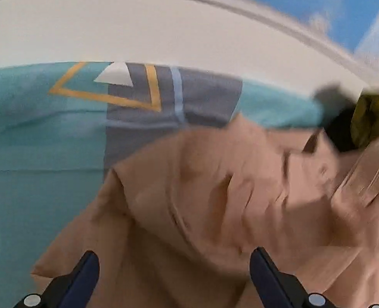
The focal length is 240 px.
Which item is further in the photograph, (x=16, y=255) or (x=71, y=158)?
(x=71, y=158)

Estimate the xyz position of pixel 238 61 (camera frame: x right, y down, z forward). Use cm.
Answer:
(6.4, -12.1, 29.1)

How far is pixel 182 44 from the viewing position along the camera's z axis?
0.850ft

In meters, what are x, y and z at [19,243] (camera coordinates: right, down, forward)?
(-0.149, 0.074, 0.159)

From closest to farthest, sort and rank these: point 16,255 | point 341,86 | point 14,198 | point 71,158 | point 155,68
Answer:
point 16,255 < point 14,198 < point 71,158 < point 155,68 < point 341,86

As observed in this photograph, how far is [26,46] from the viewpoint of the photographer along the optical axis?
204 mm

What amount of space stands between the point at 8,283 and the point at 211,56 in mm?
322

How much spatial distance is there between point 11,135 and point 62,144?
0.078 metres

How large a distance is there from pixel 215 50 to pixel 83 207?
0.752ft

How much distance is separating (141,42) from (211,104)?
0.125 metres

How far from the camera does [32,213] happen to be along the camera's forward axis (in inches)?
7.05

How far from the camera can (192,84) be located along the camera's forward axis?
29.5 cm

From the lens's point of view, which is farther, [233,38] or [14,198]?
[233,38]

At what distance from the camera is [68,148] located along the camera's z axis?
0.769 ft

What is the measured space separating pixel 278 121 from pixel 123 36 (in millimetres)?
258

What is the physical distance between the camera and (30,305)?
2.21 inches

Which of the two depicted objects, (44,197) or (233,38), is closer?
(44,197)

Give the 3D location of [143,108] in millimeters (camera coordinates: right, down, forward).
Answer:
(-58, -60, 298)

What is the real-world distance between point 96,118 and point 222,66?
17.1 cm

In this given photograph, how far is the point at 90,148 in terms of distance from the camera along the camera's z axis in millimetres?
242

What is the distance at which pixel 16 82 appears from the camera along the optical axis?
22.2cm

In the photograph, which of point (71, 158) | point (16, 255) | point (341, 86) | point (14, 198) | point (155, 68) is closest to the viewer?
point (16, 255)

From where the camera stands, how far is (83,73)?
0.248 metres
